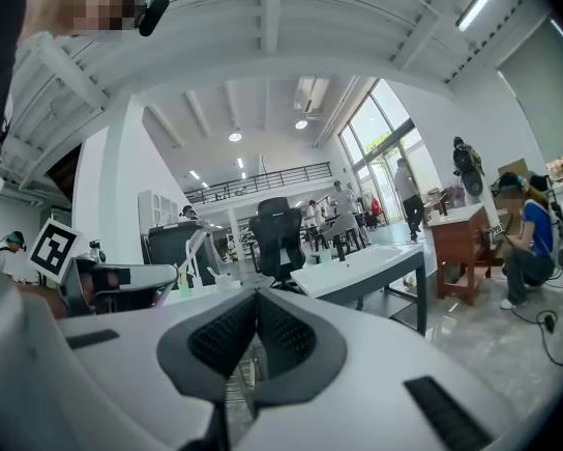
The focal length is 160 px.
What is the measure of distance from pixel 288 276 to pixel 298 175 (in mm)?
5588

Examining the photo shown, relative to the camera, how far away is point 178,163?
5447mm

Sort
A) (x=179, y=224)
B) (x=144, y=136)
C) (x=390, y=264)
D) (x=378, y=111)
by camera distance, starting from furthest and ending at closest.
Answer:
(x=378, y=111) → (x=144, y=136) → (x=179, y=224) → (x=390, y=264)

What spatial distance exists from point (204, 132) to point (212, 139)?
467 mm

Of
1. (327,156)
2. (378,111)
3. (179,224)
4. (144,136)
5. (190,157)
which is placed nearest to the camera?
(179,224)

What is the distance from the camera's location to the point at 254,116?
5.491 meters

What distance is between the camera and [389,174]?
4490mm

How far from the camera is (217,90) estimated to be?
4.045 meters

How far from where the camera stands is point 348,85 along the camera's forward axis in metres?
3.538

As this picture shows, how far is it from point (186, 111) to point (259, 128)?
305.4cm

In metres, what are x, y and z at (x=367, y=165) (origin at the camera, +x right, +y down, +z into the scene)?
(3.115, -2.060, 5.046)

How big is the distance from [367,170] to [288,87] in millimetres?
4051

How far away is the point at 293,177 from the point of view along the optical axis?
6.425 m

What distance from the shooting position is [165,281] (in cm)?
16.3

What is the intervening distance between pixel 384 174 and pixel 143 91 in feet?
20.095

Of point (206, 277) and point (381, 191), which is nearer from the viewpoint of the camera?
point (206, 277)

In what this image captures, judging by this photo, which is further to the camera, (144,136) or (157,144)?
(157,144)

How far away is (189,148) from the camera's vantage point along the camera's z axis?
5.402 m

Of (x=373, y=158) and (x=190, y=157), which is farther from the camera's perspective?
(x=190, y=157)

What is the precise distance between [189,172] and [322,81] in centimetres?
610.1

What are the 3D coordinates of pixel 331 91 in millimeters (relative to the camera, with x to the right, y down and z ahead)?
(1890, -4546, 4280)

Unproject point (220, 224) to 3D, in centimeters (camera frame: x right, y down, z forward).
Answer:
(-236.3, -2.0, 582.1)

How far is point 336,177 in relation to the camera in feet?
20.902
